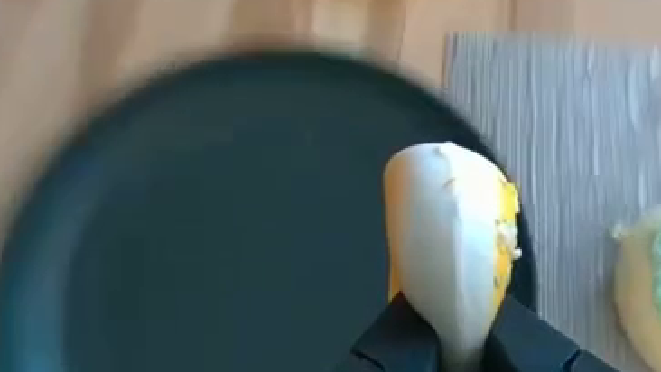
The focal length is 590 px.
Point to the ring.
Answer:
(448,360)

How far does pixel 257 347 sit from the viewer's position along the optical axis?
0.743ft

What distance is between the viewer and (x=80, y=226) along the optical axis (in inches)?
9.46

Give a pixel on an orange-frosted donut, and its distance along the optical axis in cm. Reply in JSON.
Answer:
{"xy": [450, 255], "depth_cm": 8.5}

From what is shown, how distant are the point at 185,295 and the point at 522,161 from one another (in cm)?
15.6

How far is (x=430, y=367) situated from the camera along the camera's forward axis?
69mm

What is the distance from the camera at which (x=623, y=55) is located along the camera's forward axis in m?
0.284

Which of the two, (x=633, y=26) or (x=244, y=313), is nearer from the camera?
(x=244, y=313)

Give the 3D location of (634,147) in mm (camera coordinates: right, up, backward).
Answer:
(143, 18, -262)

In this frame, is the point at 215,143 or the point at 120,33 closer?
the point at 215,143

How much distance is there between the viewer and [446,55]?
288 millimetres

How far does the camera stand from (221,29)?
0.981 feet

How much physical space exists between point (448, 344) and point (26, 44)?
0.284 m

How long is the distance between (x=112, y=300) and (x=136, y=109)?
0.078m

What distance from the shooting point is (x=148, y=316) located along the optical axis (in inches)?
9.22

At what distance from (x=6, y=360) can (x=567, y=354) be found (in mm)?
208

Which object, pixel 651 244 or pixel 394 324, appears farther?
pixel 651 244

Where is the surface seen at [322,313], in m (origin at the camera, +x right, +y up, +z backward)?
(-0.003, -0.050, -0.231)

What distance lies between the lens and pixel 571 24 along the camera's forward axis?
29.3 cm
